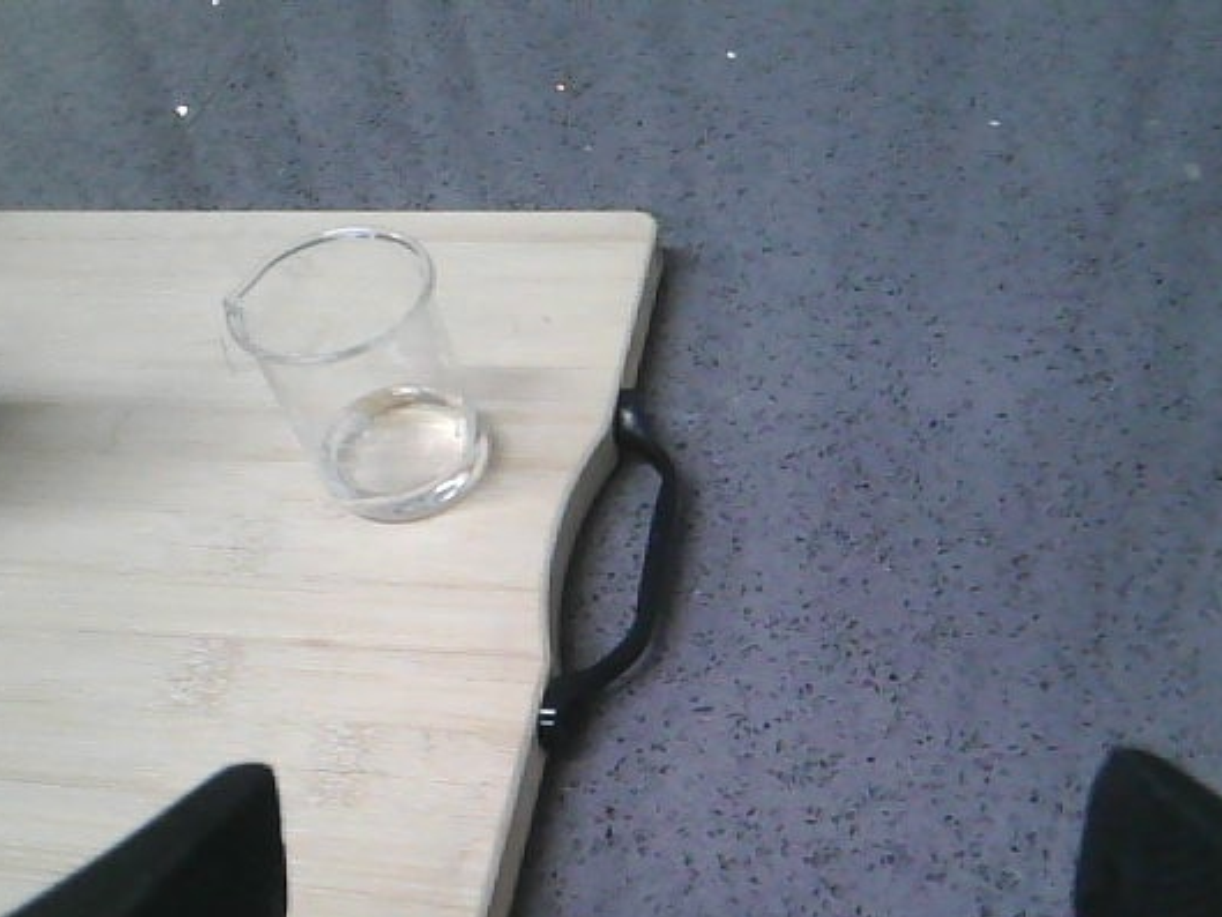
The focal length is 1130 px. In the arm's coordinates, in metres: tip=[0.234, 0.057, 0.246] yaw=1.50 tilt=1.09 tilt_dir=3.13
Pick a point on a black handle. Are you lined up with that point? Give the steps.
Black handle: pixel (661, 534)
Spot straight below the gripper: below the image
Offset right in the image: about -0.022 m
Offset up in the image: about 0.144 m
Image right, in the arm's axes = (cos(yaw), sin(yaw)) = (cos(1.50), sin(1.50)) = (0.071, 0.997)
Image up, in the arm's axes = (-sin(yaw), cos(yaw)) = (-0.997, 0.071)
Move = offset right * image right + offset up * image up = -0.022 * (0.071, 0.997) + 0.144 * (-0.997, 0.071) = (-0.145, -0.012) m
Target = tip + move = (0.234, 0.057) + (-0.145, -0.012) = (0.089, 0.045) m
Length of the move = sqrt((-0.145)^2 + (-0.012)^2) = 0.145 m
Lined up (within 0.02 m)? 0.145 >= 0.02, so no
